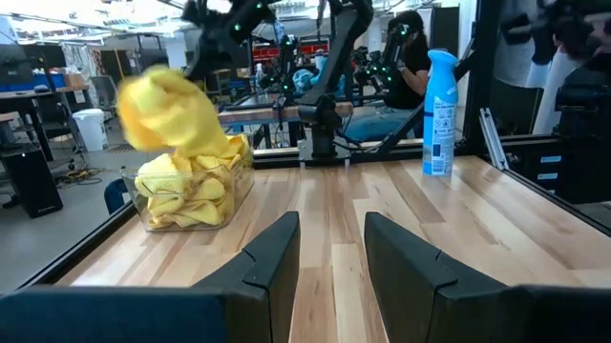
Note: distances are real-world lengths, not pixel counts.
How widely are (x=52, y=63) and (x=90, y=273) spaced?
447.7cm

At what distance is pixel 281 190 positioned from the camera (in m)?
0.640

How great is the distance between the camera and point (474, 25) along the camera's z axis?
63.7 cm

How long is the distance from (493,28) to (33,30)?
5.077 m

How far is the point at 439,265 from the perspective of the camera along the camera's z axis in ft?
0.221

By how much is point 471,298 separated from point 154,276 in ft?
1.421

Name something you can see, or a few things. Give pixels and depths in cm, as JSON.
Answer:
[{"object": "pale blue spray bottle", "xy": [439, 114], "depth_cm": 58.0}, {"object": "held yellow towel", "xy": [173, 107], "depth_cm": 47.8}, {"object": "yellow basket", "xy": [192, 194], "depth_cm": 49.2}]

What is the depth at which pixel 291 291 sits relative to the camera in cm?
8.6

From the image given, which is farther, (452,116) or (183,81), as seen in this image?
(452,116)

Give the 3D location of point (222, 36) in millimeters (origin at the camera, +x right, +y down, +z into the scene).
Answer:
(-138, -226, 502)

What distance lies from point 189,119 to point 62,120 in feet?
14.494

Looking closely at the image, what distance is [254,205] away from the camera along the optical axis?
0.580 meters

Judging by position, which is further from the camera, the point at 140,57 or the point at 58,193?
the point at 140,57

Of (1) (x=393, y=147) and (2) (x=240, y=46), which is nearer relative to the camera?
(2) (x=240, y=46)

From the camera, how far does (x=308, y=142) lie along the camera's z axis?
0.783 meters

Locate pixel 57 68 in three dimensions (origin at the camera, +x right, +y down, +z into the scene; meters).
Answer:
(-3.009, -1.288, 3.682)

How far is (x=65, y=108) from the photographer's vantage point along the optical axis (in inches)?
148.55

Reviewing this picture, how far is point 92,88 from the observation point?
406.9 cm
